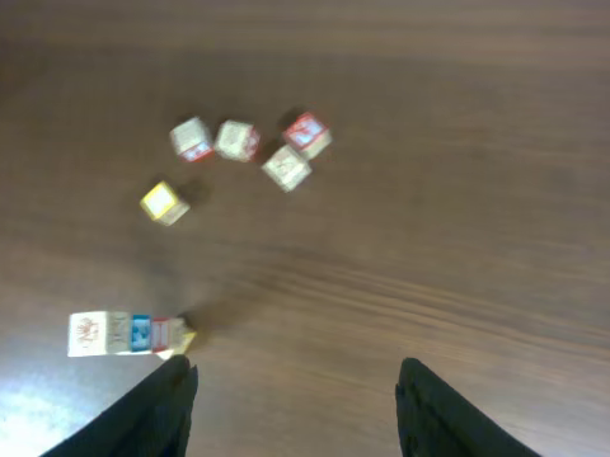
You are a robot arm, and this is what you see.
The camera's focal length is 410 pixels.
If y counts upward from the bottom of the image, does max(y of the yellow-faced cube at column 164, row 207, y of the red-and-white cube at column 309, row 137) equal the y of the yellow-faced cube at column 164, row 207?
no
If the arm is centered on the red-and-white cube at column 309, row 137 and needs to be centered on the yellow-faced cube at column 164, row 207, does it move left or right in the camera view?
left
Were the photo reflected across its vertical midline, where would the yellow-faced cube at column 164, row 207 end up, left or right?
right
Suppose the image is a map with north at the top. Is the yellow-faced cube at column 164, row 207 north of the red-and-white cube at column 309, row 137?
no
